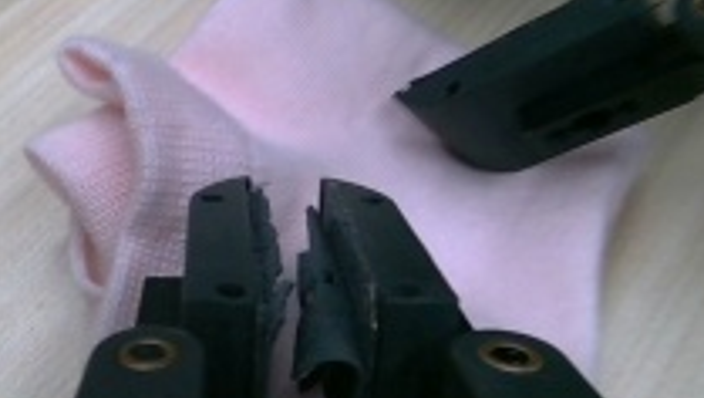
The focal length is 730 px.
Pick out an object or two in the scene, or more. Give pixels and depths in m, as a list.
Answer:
- sock (318,89): 0.144 m

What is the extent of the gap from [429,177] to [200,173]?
0.146 ft

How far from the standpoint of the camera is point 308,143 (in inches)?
5.09

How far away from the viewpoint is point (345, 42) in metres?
0.148

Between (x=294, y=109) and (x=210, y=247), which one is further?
(x=294, y=109)

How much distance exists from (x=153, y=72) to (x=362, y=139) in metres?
0.041

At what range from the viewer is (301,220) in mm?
114

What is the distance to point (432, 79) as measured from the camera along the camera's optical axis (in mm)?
133

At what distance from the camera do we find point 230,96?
5.45 inches

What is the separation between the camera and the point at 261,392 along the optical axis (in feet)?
0.255

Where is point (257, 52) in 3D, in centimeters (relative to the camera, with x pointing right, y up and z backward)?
(-1.9, 2.9, -14.3)

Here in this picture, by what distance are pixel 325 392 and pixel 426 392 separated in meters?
0.013

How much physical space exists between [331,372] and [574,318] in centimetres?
6.5

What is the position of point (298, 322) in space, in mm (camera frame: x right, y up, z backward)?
(-7, -15, -89)

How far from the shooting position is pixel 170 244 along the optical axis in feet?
0.339

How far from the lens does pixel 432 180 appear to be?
0.134 meters

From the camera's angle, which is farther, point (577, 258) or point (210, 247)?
point (577, 258)

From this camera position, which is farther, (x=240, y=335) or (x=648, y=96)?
(x=648, y=96)
